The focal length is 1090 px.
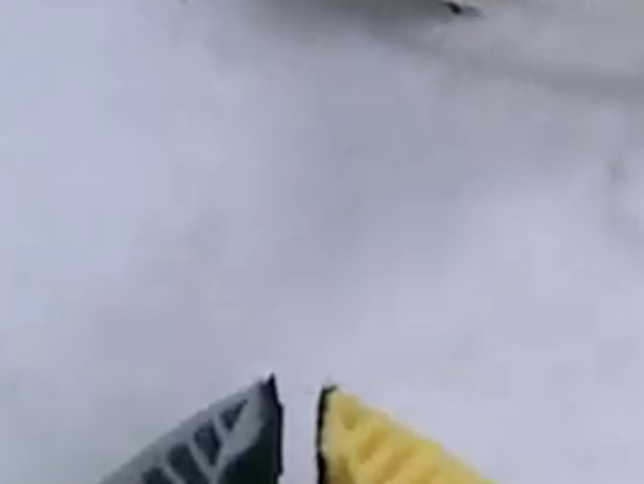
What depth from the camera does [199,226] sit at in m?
0.201

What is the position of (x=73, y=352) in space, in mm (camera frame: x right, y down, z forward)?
(-45, 20, 202)

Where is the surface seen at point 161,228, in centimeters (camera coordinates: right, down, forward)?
(-3.0, -0.2, 20.4)

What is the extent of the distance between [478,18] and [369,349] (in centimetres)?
6.2

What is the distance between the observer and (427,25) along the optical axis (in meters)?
0.195

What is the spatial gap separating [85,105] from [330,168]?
5.9cm

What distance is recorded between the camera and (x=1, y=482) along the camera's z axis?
19.9 cm

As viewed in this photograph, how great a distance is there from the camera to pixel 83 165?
0.217 meters

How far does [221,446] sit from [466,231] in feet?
0.240

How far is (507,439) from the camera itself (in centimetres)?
16.4

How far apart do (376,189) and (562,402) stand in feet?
0.163

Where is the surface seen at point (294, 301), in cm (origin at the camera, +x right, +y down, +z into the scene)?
(-0.5, 1.0, 18.7)

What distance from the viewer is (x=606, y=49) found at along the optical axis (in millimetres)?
179

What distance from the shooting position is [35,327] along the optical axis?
0.208 m

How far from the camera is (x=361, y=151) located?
0.192 meters

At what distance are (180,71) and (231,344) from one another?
0.059m

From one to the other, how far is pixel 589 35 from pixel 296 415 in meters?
0.080

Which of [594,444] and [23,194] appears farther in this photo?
[23,194]

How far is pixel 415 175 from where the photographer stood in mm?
186
